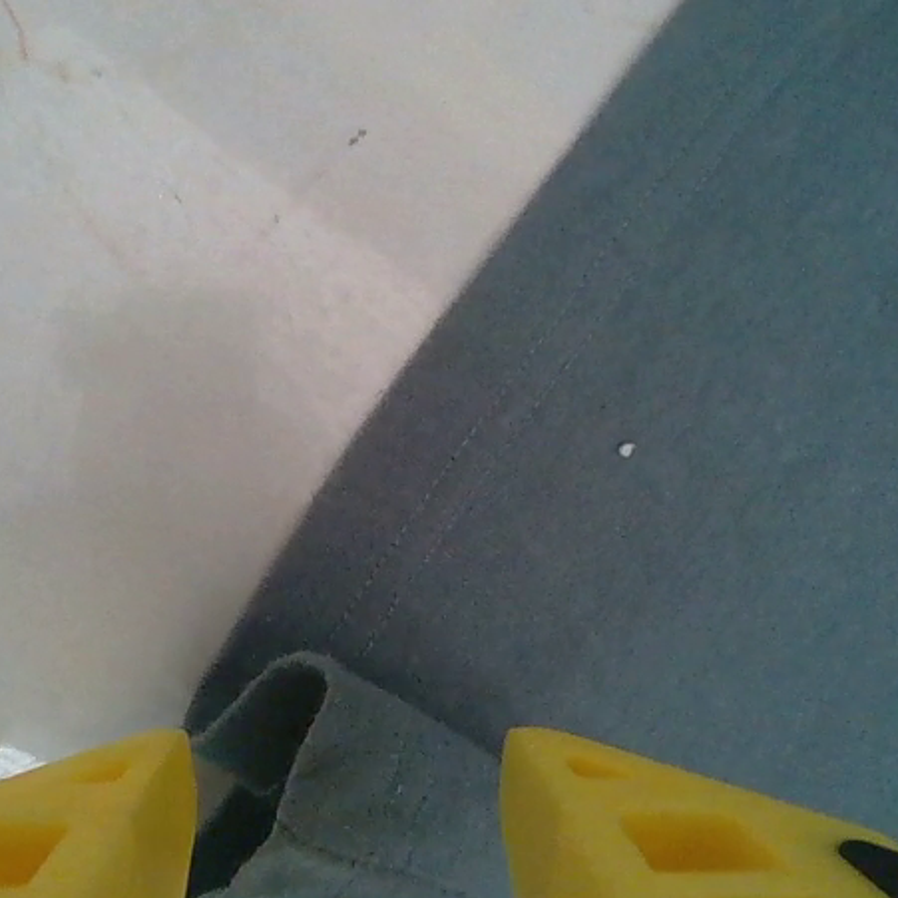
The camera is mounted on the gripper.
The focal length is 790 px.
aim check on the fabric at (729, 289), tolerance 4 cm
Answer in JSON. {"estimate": false}
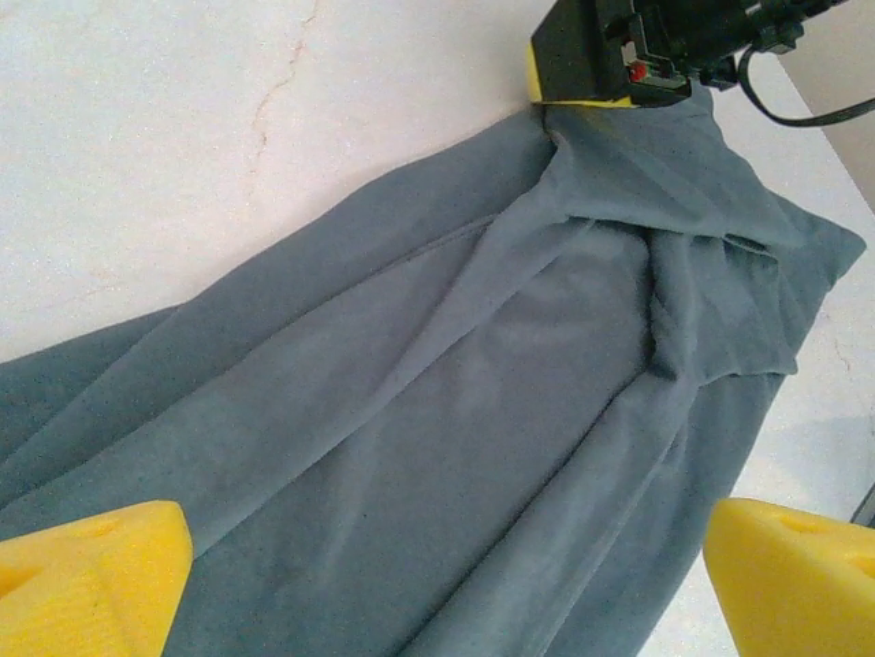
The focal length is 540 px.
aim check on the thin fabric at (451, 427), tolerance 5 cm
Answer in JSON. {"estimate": false}
